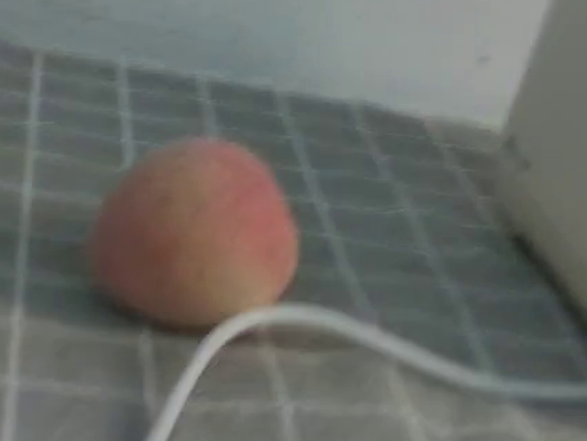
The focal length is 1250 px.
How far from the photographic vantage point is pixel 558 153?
573 millimetres

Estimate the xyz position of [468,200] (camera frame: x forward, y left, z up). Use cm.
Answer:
(67.0, -9.3, 1.1)

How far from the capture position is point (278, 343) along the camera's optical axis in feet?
1.567

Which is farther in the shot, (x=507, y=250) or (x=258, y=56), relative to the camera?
(x=258, y=56)

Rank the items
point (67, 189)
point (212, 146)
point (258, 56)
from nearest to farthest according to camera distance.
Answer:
point (212, 146)
point (67, 189)
point (258, 56)

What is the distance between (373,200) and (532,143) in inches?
3.33

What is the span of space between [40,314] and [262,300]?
8.1 centimetres

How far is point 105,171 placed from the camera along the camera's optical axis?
0.575m

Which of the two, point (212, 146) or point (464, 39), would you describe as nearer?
point (212, 146)

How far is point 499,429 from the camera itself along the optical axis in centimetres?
46.8

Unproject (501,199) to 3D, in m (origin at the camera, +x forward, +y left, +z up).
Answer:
(0.624, -0.103, 0.011)

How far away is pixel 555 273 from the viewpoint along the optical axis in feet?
1.861

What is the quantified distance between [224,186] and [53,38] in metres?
0.310

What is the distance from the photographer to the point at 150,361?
442 millimetres

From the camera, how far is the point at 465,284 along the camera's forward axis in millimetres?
569

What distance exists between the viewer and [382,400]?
0.462 m

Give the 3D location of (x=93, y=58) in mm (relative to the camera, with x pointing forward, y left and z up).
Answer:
(707, 113, 91)

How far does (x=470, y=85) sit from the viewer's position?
78.4 cm

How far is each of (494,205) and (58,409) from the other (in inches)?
13.00

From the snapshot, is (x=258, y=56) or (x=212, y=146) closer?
(x=212, y=146)

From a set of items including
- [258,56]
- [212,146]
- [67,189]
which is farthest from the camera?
[258,56]

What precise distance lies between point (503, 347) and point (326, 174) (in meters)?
0.166

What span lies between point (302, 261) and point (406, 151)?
7.25 inches
